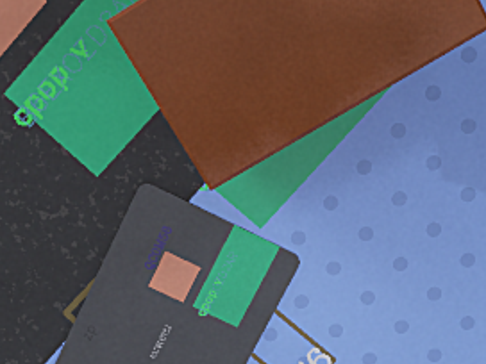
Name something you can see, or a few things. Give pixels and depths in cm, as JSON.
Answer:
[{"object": "block", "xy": [295, 31], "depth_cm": 17.7}, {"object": "card", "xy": [165, 332], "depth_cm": 25.7}]

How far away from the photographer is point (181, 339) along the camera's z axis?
258 mm

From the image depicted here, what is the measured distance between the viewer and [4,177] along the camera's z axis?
0.249 metres

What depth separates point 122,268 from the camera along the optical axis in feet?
0.831

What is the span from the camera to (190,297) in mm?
255

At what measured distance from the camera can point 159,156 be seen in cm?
24.8

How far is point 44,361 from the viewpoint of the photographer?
26.1 cm

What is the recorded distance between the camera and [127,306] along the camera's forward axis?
0.839 ft

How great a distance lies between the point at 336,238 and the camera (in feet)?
0.827
